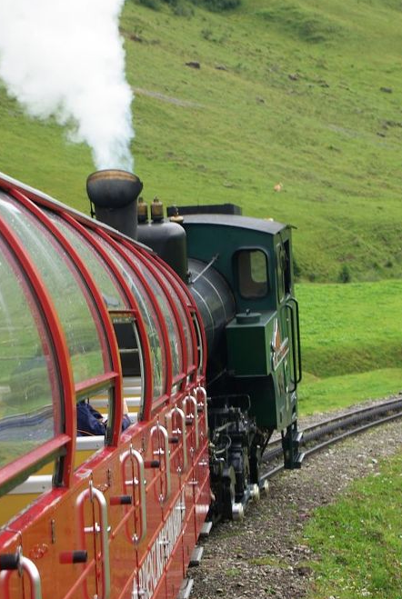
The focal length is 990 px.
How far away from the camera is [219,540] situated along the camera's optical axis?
1086 cm

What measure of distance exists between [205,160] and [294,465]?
5456 cm

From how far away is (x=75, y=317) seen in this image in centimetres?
462

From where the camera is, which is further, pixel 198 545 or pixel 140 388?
pixel 198 545

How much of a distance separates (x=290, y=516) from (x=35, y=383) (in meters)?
8.91

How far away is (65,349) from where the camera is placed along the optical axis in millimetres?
4003

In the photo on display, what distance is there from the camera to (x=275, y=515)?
39.9 ft

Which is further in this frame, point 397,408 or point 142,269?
point 397,408

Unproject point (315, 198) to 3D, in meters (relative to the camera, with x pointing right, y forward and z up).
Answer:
(7.53, 65.73, 6.66)

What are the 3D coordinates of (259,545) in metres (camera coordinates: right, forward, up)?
(0.62, 10.52, -2.61)

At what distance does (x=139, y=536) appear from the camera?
5938mm

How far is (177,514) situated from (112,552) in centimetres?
305

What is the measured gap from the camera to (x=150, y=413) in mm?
6518

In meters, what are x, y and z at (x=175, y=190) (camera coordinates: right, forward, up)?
(-1.46, 58.04, 6.37)

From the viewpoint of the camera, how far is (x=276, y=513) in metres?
12.3

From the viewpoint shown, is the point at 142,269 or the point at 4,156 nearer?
the point at 142,269

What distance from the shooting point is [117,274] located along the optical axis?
6.14 meters

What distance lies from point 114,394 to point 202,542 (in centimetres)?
603

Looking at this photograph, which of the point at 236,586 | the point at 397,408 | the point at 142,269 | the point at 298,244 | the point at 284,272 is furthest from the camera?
the point at 298,244

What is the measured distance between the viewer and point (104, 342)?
510cm

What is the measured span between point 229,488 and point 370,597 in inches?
102

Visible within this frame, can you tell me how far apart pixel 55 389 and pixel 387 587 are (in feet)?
22.1

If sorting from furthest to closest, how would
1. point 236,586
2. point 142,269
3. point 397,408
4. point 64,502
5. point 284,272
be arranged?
point 397,408 → point 284,272 → point 236,586 → point 142,269 → point 64,502
